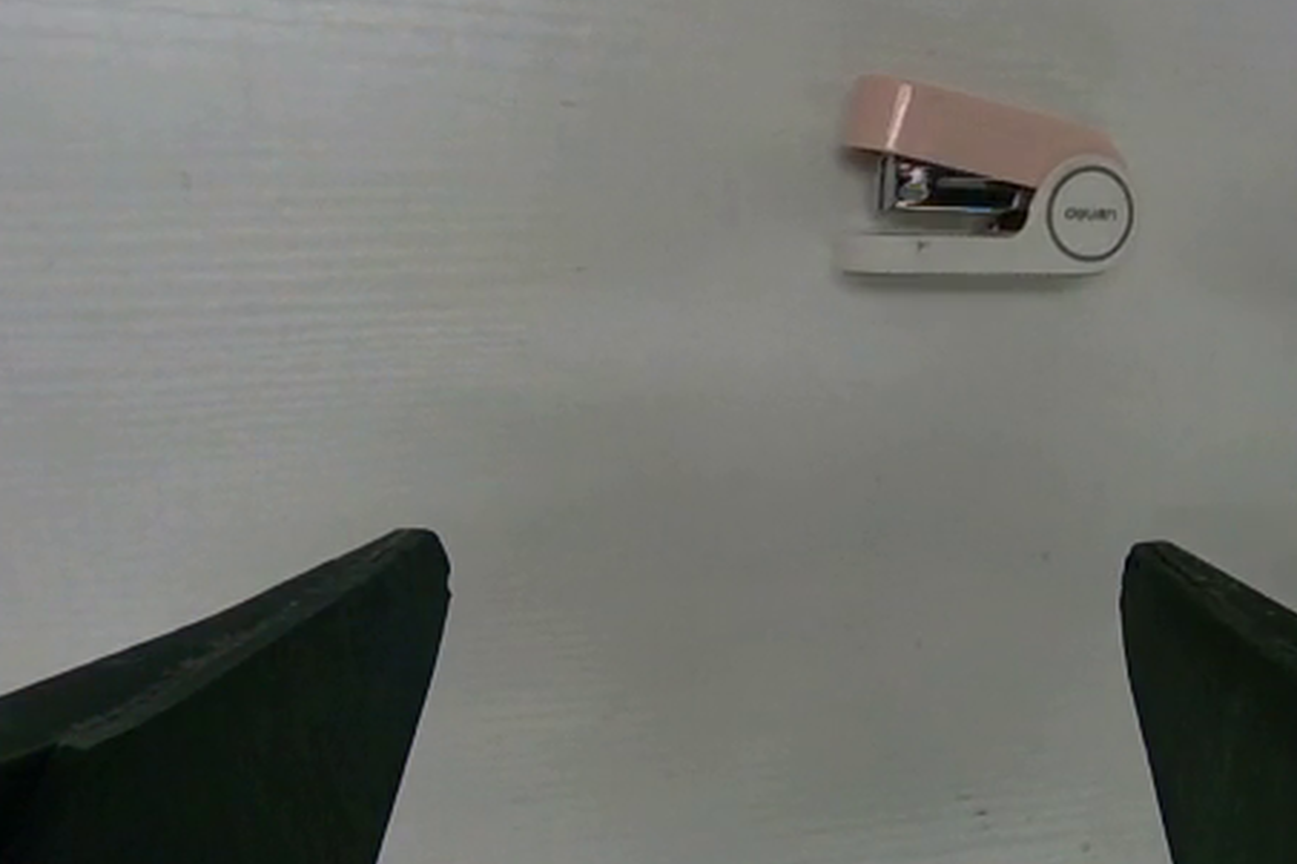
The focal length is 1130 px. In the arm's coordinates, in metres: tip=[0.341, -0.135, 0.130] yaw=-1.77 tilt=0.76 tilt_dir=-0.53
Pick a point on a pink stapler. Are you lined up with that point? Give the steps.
Pink stapler: at (991, 190)
Spot straight below the gripper: (650, 424)
Gap right in the picture ≈ 0.071 m
Gap up in the picture ≈ 0.053 m
Picture right, in the arm's axes = (cos(yaw), sin(yaw)) = (cos(-1.77), sin(-1.77)) = (-0.198, -0.980)
Picture up, in the arm's axes = (-sin(yaw), cos(yaw)) = (0.980, -0.198)
Move = gap right × picture right + gap up × picture up = 0.071 × (-0.198, -0.980) + 0.053 × (0.980, -0.198) = (0.038, -0.080) m
New position = tip + move = (0.341, -0.135) + (0.038, -0.080) = (0.379, -0.215) m
Distance to move = √(0.038² + (-0.080)²) = 0.089 m
Lined up (within 0.02 m)? 0.089 ≥ 0.02, so no
